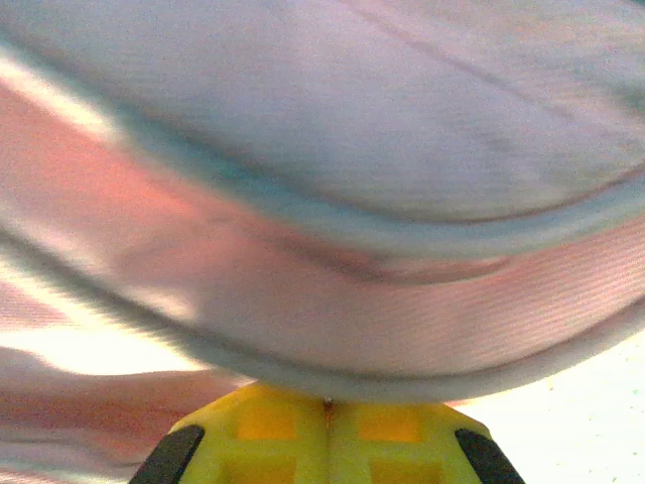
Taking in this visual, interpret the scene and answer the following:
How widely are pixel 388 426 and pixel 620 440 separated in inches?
6.94

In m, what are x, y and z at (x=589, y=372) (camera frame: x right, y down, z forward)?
(0.123, 0.060, 0.178)

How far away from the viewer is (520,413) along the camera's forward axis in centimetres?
17.3

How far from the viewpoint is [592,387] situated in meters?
0.178

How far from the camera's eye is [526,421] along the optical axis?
17.3 cm

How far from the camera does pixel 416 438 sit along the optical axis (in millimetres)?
63

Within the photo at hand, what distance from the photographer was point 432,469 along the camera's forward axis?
0.056m

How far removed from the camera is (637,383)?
18.2 cm

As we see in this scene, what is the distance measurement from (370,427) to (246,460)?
0.023 meters

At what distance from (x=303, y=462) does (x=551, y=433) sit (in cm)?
16.9

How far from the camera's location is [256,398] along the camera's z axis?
7.3 centimetres

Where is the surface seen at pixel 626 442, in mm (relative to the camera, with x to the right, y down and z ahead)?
(140, 93, 180)

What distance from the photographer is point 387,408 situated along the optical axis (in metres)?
0.071

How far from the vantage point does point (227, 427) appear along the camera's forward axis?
65 mm

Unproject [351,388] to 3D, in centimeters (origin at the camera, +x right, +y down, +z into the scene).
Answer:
(0.6, 2.9, 7.7)

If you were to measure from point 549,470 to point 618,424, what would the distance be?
4.0cm
